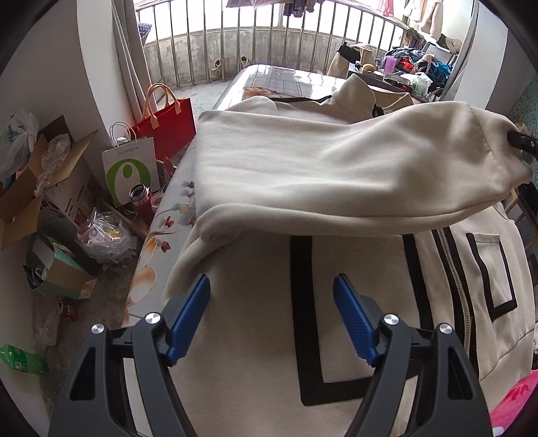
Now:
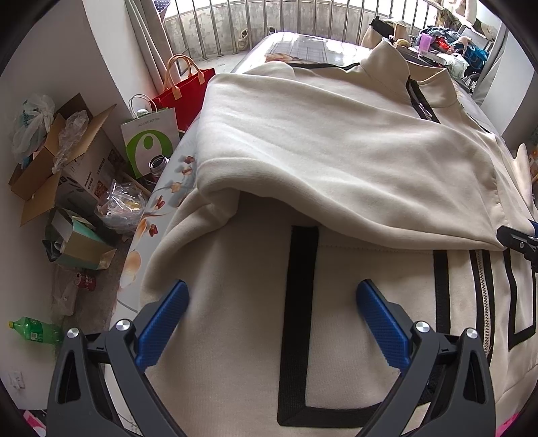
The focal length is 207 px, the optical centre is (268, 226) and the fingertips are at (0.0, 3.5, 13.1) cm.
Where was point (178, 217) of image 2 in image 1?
[194, 233]
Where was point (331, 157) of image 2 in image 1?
[308, 170]
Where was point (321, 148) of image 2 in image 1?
[297, 164]
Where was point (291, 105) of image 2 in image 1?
[269, 135]
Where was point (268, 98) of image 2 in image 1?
[249, 131]
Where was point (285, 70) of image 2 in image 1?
[268, 105]
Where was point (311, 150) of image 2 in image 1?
[288, 168]
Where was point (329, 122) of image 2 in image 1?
[305, 144]
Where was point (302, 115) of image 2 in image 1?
[279, 142]
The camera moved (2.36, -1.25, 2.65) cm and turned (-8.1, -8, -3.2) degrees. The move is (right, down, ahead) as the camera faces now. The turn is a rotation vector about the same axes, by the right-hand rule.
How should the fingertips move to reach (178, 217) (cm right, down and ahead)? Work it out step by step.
In image 1: (194, 233)
Lens distortion: small
Without the rotation = (194, 233) rotated by (8.1, 8, 3.2) degrees = (225, 201)
Disparity in x = 225 − 178 = 47 px
Pixels from centre = 225 − 268 = -43 px
Depth = (focal length × move right − pixels from centre × move ahead) ÷ disparity = (207 × 2.36 − (-43) × 2.65) ÷ 47 = (488.52 − (-113.95)) ÷ 47 = 602.47 ÷ 47 = 12.8 cm
Right of the camera ≈ -6.0 cm
Down from the camera ≈ -0.6 cm
From the fingertips = (right, down, depth) − fingertips = (-6.0, -0.6, 12.8) − (0.0, 3.5, 13.1) = (-6.0, -4.1, -0.3) cm
Between the fingers? no
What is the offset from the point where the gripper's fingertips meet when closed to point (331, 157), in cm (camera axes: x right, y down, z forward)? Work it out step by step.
In image 1: (308, 170)
Lens distortion: too large to triangulate
Depth ≈ 13.6 cm
Right of the camera ≈ 4.4 cm
Down from the camera ≈ -4.9 cm
From the fingertips = (right, down, depth) − fingertips = (4.4, -4.9, 13.6) − (0.0, 3.5, 13.1) = (4.4, -8.4, 0.5) cm
Between the fingers? no
